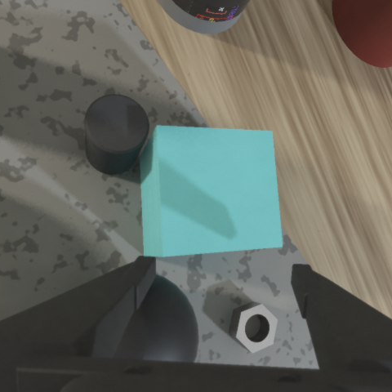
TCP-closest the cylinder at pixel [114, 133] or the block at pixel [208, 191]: The block.
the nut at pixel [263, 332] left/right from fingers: 2 centimetres to the right.
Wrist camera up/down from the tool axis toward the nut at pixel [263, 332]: Down.
